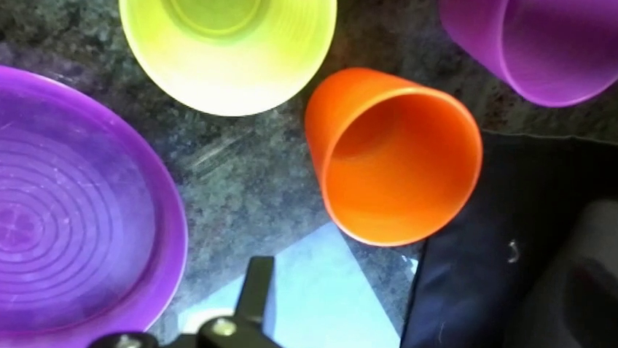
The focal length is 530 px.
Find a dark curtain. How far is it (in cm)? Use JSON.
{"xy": [502, 270], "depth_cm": 39.7}
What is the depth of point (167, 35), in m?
0.245
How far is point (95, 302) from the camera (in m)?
0.327
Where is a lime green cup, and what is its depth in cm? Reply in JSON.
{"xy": [226, 30], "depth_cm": 27.1}
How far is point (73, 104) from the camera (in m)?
0.263
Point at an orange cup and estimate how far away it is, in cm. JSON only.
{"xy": [396, 163], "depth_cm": 29.3}
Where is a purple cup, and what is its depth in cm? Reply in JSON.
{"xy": [568, 30], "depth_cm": 26.8}
